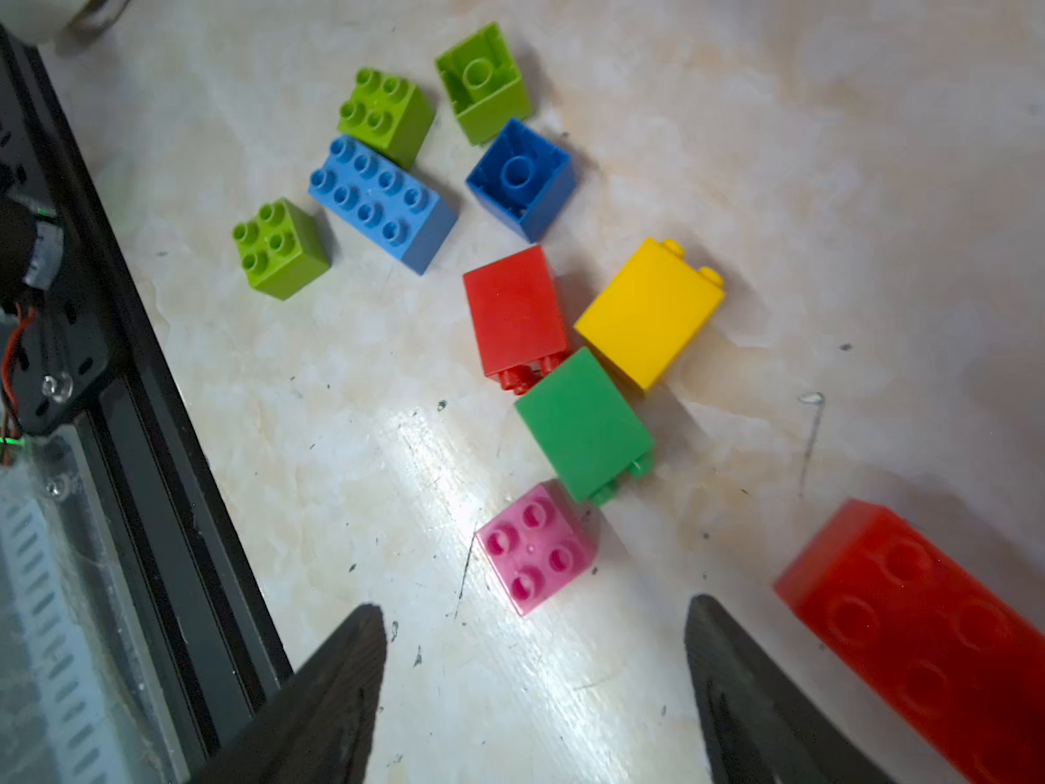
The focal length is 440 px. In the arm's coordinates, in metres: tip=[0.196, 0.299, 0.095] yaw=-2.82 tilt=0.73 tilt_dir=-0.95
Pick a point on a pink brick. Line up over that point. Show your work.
Pink brick: pixel (535, 543)
Spot straight below the gripper: (581, 576)
Gap right in the image: about -0.016 m
Gap up in the image: about 0.009 m
Image right, in the arm's axes = (cos(yaw), sin(yaw)) = (cos(-2.82), sin(-2.82)) = (-0.949, -0.316)
Image up, in the arm's axes = (-sin(yaw), cos(yaw)) = (0.316, -0.949)
Move = gap right * image right + gap up * image up = -0.016 * (-0.949, -0.316) + 0.009 * (0.316, -0.949) = (0.018, -0.003) m
New position = tip + move = (0.196, 0.299) + (0.018, -0.003) = (0.214, 0.296) m
Length of the move = sqrt(0.018^2 + (-0.003)^2) = 0.018 m
Lined up before moving (within 0.02 m)? 0.018 < 0.02, so yes
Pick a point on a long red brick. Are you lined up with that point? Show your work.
Long red brick: pixel (942, 624)
Spot straight below the gripper: (581, 576)
Gap right in the image: about 0.083 m
Gap up in the image: about 0.002 m
Image right, in the arm's axes = (cos(yaw), sin(yaw)) = (cos(-2.82), sin(-2.82)) = (-0.949, -0.316)
Image up, in the arm's axes = (-sin(yaw), cos(yaw)) = (0.316, -0.949)
Move = gap right * image right + gap up * image up = 0.083 * (-0.949, -0.316) + 0.002 * (0.316, -0.949) = (-0.078, -0.028) m
New position = tip + move = (0.196, 0.299) + (-0.078, -0.028) = (0.118, 0.271) m
Length of the move = sqrt((-0.078)^2 + (-0.028)^2) = 0.083 m
Lined up (within 0.02 m)? 0.083 >= 0.02, so no
